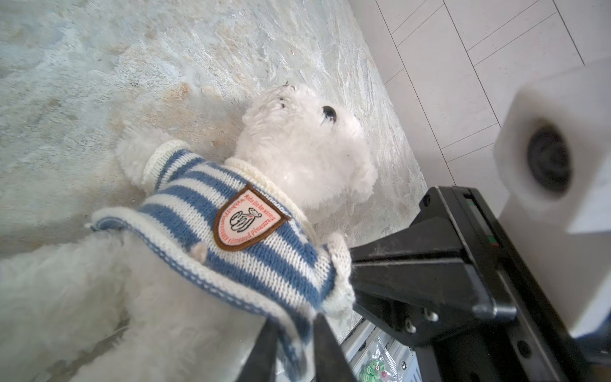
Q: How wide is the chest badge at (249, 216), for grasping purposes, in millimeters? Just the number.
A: 34
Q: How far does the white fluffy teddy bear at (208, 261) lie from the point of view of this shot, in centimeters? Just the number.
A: 10.2
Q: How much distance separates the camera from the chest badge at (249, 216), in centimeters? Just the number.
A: 11.5
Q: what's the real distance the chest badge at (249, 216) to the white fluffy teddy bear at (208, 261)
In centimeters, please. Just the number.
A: 2.8
